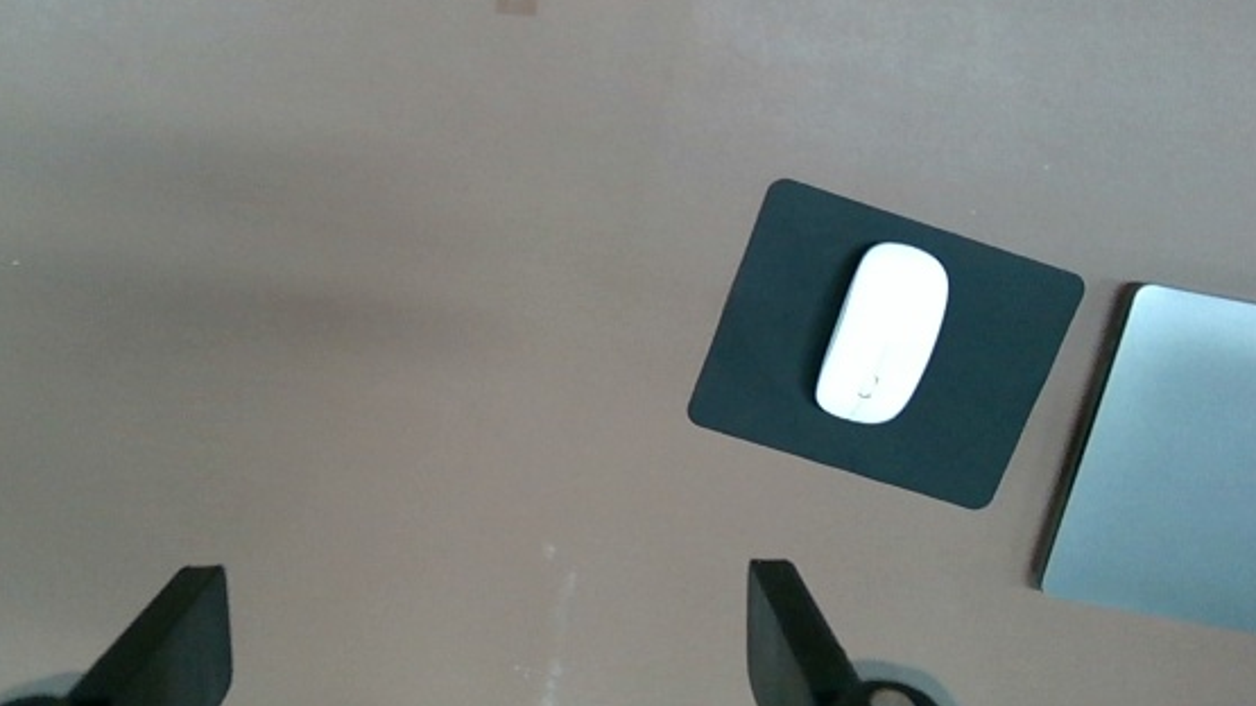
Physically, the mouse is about 0.109 metres in length.
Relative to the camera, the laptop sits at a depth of 0.543 metres.
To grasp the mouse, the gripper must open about 0.060 metres.
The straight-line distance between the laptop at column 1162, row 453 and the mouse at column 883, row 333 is 0.206 metres.
